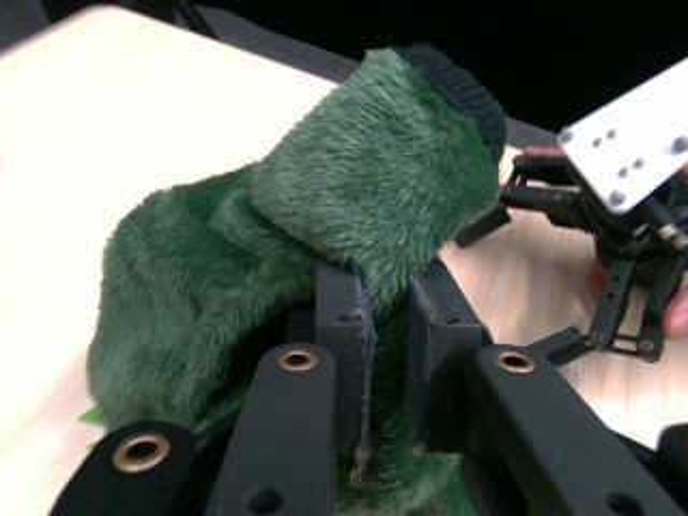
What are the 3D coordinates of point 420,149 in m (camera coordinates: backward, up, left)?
(-0.096, 0.022, -0.016)

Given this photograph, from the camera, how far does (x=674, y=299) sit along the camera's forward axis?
0.244 m

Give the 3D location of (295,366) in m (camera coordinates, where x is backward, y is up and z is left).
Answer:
(-0.069, -0.016, 0.007)

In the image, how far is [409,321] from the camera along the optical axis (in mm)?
93

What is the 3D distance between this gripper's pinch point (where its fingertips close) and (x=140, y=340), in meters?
0.066

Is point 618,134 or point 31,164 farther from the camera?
point 31,164

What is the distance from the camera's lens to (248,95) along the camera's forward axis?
0.415 metres

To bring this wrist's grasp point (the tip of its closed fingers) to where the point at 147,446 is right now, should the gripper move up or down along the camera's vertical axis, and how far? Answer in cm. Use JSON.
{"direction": "down", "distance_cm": 1.7}

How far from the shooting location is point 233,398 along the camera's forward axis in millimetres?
97

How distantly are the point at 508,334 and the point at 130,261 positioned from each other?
24.1 centimetres

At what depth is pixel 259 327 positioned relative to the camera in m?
0.098

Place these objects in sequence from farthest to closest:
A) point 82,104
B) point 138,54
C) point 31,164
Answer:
point 138,54 > point 82,104 > point 31,164

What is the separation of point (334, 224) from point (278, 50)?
5.496 feet

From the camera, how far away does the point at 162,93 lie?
1.314ft

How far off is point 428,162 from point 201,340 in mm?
60

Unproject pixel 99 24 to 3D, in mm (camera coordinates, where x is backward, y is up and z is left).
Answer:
(-453, 232, 243)

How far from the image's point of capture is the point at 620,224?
0.252m

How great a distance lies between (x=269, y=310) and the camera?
0.097m

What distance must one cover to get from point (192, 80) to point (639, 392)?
1.381ft

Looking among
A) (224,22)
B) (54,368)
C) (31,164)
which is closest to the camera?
(54,368)

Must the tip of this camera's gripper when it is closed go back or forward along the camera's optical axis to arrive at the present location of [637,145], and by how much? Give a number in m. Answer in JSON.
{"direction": "forward", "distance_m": 0.101}

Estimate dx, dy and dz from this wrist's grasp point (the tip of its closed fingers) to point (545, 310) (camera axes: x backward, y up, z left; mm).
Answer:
(-204, -29, -127)

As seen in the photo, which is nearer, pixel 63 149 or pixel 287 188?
pixel 287 188

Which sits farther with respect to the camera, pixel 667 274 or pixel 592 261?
pixel 592 261

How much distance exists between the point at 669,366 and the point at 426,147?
29.7 cm

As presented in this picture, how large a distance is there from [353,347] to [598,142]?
0.205 m

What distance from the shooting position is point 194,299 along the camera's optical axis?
0.105 metres
